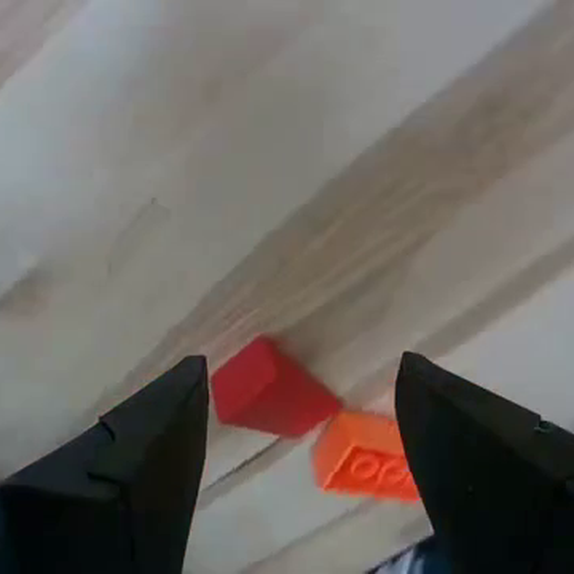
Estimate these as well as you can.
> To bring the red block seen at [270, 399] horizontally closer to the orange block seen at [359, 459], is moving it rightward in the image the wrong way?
No
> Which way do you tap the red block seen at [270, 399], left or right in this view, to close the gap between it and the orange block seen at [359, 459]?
Right
